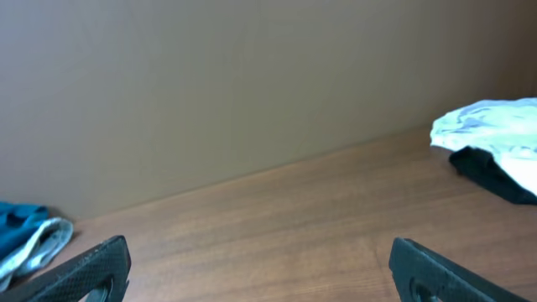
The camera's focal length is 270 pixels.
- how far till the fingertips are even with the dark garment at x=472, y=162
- Roughly 29.1 centimetres ahead of the tips.
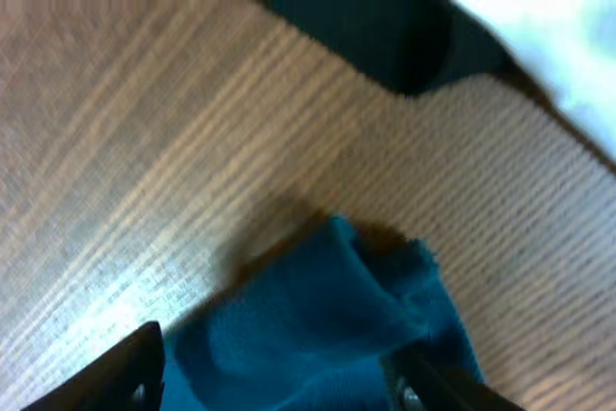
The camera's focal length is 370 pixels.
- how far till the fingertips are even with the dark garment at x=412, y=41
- Roughly 2.2 centimetres ahead of the tips.
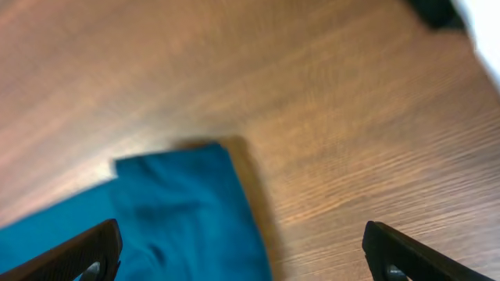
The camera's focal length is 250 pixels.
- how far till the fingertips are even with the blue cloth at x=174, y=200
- Roughly 13.2 centimetres ahead of the tips.
